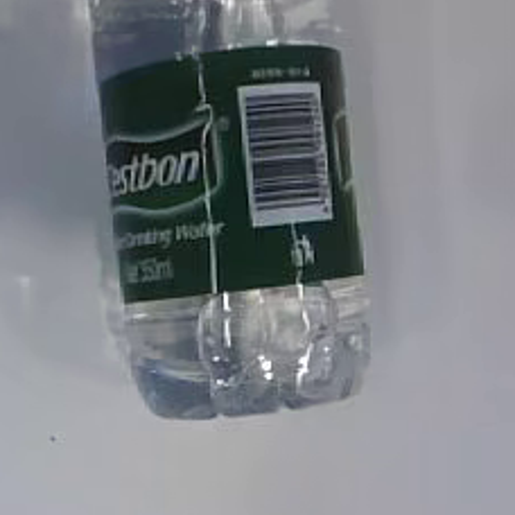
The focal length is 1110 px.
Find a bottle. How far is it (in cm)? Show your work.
Pixel: (217, 62)
Edge pixels: (107, 142), (345, 116)
Span in pixels = sqrt((345 - 107)^2 + (142 - 116)^2) = 239 px
Physical span ≈ 5.5 cm
Depth = focal length * physical span / span in pixels = 1110 * 5.5 / 239 = 25.5 cm
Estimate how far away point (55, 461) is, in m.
0.304
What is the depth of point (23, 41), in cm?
29.7
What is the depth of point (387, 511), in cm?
31.5
